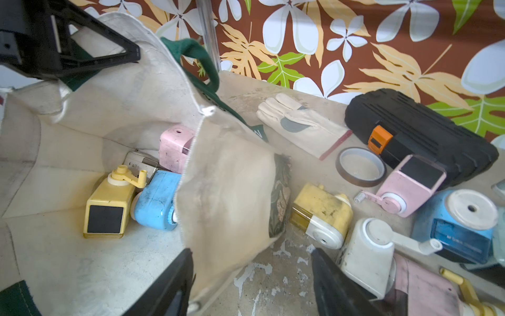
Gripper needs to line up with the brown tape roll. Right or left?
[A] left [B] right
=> B
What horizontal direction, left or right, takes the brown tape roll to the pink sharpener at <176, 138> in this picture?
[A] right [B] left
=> B
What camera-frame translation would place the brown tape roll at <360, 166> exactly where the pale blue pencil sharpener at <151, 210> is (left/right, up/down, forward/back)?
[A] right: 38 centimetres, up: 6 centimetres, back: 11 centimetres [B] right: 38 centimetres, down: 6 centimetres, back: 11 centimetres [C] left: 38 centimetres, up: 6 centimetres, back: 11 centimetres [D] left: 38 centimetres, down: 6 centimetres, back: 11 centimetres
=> D
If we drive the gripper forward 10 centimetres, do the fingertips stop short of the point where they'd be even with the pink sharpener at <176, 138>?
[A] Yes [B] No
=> A
